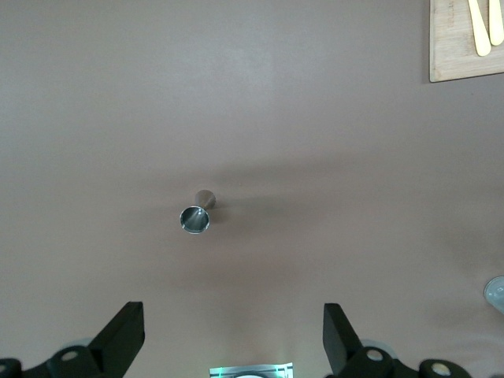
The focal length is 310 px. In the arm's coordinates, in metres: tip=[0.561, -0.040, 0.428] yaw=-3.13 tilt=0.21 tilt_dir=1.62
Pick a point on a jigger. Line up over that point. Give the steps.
Jigger: at (194, 220)
Going straight down, the gripper lands at: (246, 158)
Gap right in the image ≈ -0.085 m
Gap up in the image ≈ -0.081 m
Image right, in the arm's axes = (cos(yaw), sin(yaw)) = (cos(-3.13), sin(-3.13)) = (-1.000, -0.012)
Image up, in the arm's axes = (-sin(yaw), cos(yaw)) = (0.012, -1.000)
Move = gap right × image right + gap up × image up = -0.085 × (-1.000, -0.012) + (-0.081) × (0.012, -1.000) = (0.084, 0.082) m
Goal = tip + move = (0.561, -0.040) + (0.084, 0.082) = (0.645, 0.042) m
Distance to move = √(0.084² + 0.082²) = 0.117 m
Lined up before moving (within 0.02 m)? 0.117 ≥ 0.02, so no
